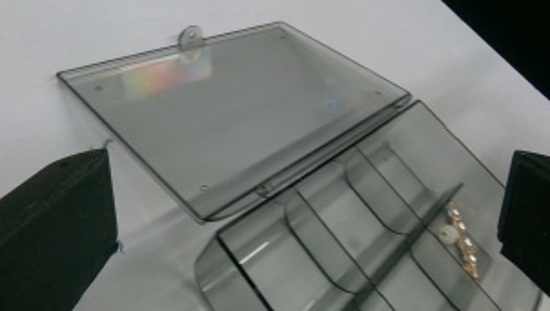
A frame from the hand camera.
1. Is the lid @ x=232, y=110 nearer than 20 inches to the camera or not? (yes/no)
yes
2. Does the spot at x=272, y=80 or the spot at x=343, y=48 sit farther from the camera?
the spot at x=343, y=48
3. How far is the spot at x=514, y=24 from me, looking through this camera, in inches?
31 inches
